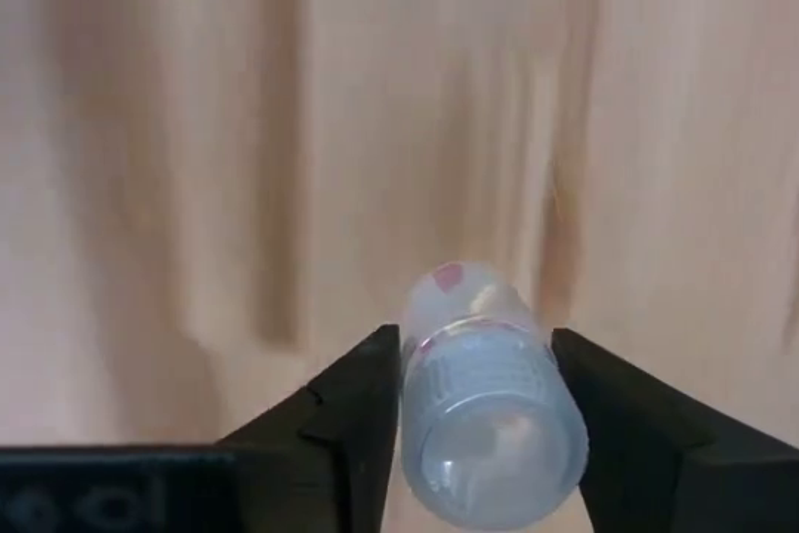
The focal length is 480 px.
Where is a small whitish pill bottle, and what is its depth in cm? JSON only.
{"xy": [496, 446], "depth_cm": 7.5}
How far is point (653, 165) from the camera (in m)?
0.166
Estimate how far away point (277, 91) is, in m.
0.158
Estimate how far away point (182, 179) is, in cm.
16.5
